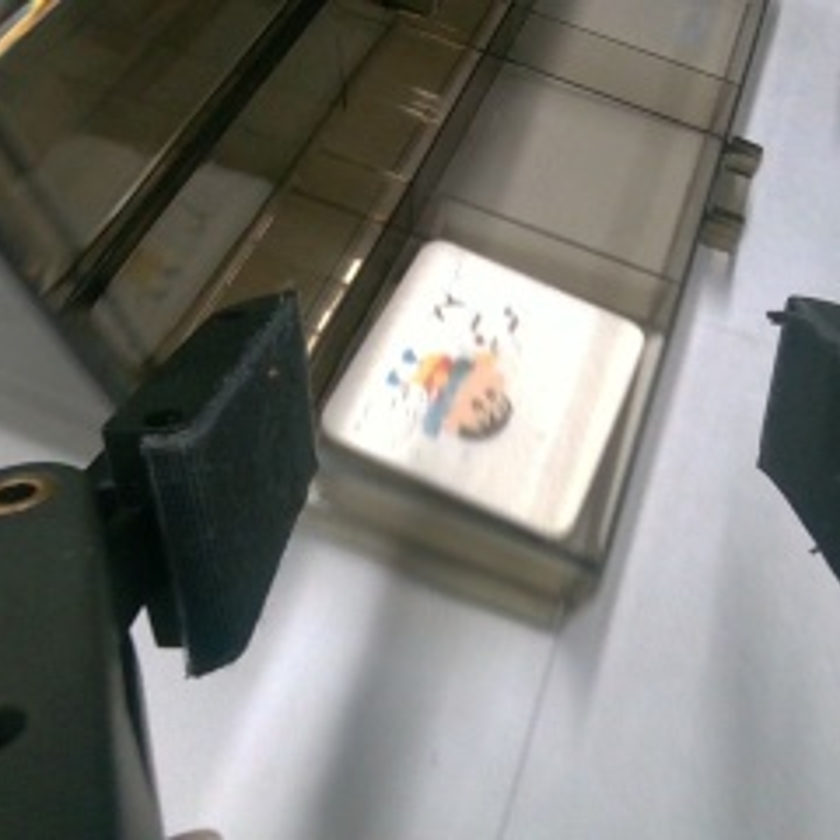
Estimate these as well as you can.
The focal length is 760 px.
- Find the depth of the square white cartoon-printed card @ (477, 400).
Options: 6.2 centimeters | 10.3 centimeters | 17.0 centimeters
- 17.0 centimeters
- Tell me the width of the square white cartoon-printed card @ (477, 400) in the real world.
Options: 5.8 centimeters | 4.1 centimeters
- 5.8 centimeters
